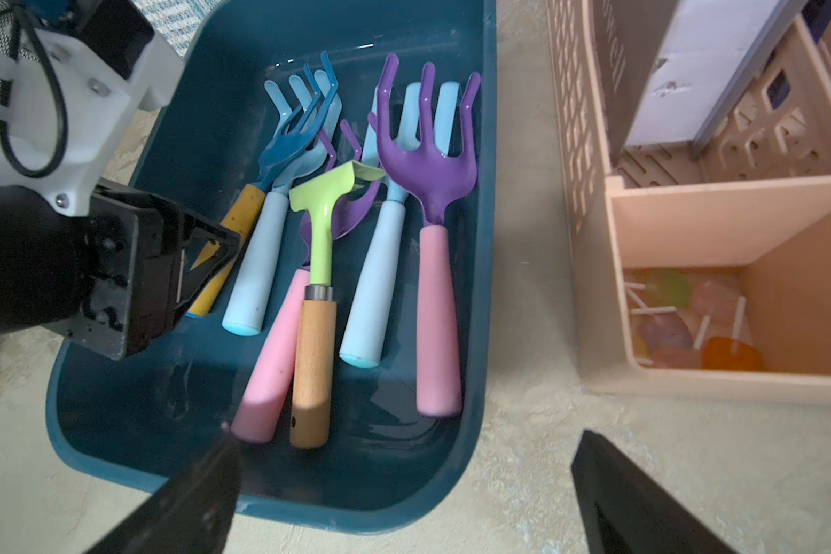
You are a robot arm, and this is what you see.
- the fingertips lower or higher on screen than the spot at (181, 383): Lower
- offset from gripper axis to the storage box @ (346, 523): Left by 0.025 m; down by 0.061 m
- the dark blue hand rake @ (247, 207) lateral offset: Left by 0.131 m
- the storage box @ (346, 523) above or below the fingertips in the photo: Below
